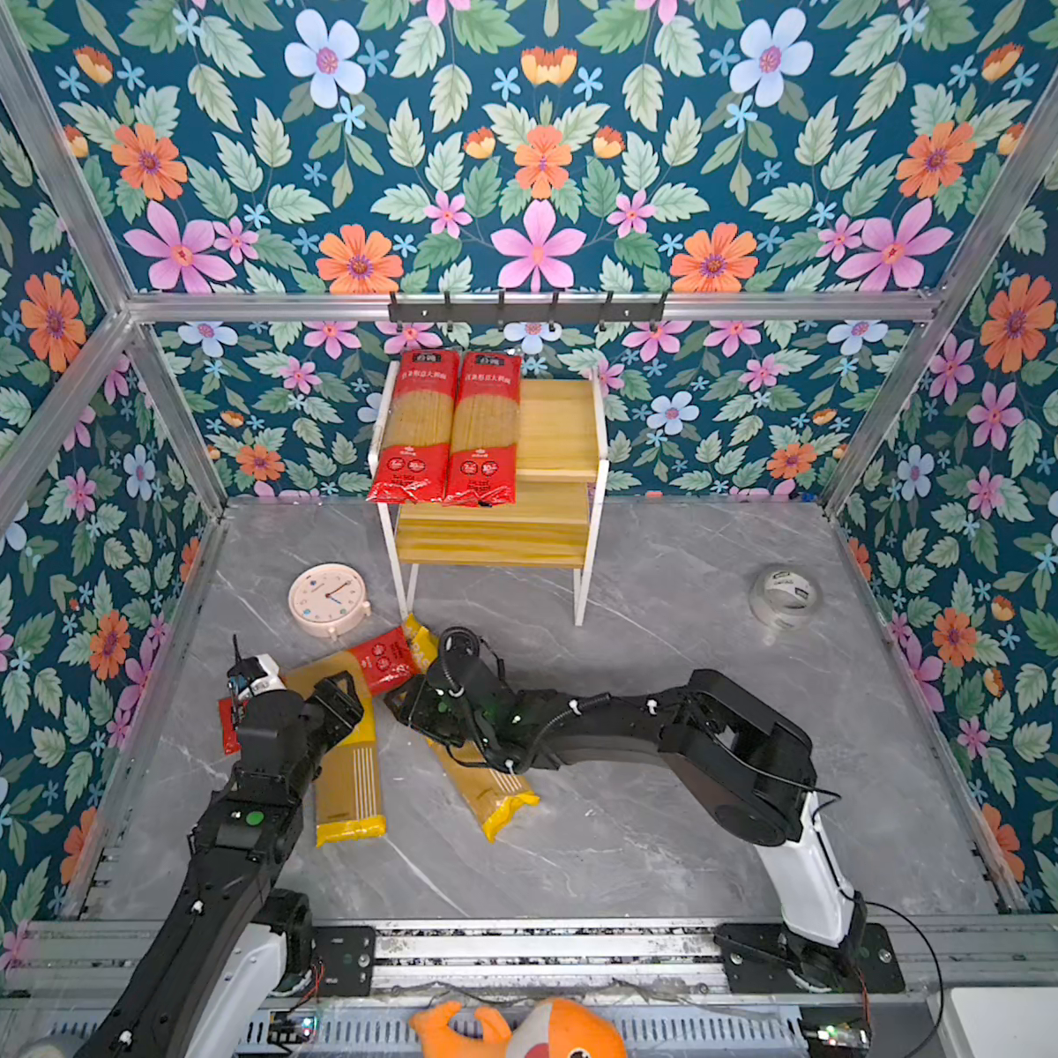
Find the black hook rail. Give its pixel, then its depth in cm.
(449, 313), 93.7 cm
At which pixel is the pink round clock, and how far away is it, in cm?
(330, 599), 106.1 cm
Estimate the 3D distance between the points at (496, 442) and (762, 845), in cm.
51.5
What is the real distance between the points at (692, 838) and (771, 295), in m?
0.774
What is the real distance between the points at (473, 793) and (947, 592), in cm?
76.6
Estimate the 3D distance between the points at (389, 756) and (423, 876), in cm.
17.0
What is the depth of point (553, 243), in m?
0.889
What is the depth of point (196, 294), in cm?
94.4
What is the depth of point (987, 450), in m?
0.889
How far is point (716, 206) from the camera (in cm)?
84.8
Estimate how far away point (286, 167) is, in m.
0.809
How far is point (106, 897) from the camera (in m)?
0.824
